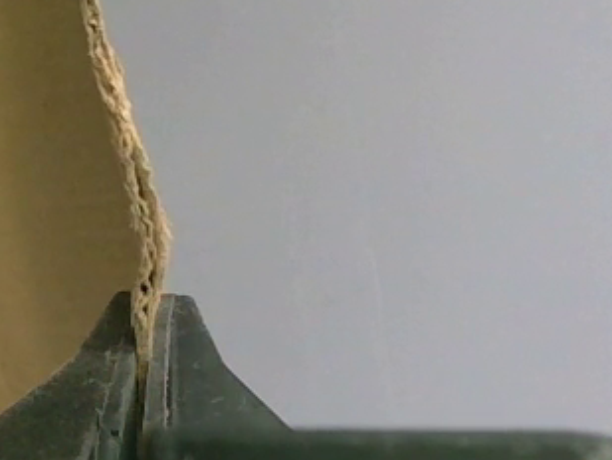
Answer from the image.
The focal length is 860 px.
<question>Which is at less depth: point 204,298 or point 549,278? Tell me briefly.</question>
<answer>Point 549,278, by the look of it.</answer>
<question>Distance from camera to point 133,52 minus distance to point 541,6: what is it? Round it. Tell me briefly.</question>
<answer>0.14 m more distance.</answer>
<question>Let me know the depth of point 561,353. Round it. Tell me briefly.</question>
<answer>That's 0.58 m.</answer>
<question>Distance of point 510,359 from the lens? Round it. Tell me briefly.</question>
<answer>The depth is 0.59 m.</answer>
<question>what is distance of point 446,133 to the camera
Round it. Tell me briefly.</question>
<answer>About 0.57 m from the camera.</answer>
<question>What's the as-the-crow-flies distance from point 133,52 to point 541,6? Round it. Tell me briefly.</question>
<answer>The distance is about 0.31 m.</answer>
